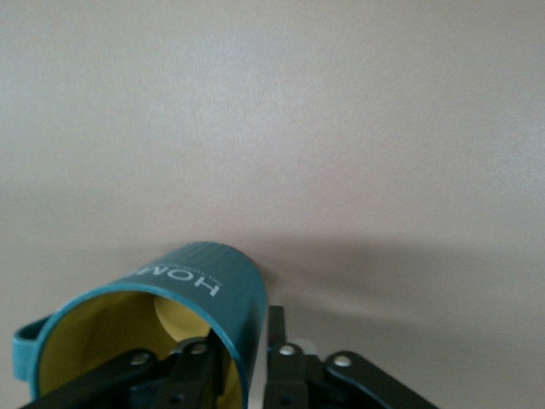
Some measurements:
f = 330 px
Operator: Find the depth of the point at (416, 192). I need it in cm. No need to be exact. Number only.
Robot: 20
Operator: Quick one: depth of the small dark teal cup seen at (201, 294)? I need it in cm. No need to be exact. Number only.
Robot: 13
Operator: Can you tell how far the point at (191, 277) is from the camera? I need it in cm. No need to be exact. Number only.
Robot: 14
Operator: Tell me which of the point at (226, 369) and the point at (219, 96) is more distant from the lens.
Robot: point at (219, 96)
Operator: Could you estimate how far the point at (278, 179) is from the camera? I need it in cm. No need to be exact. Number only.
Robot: 20
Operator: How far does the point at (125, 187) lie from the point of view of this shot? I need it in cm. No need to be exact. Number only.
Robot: 21
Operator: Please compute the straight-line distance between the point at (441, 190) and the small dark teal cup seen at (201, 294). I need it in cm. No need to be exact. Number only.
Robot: 15
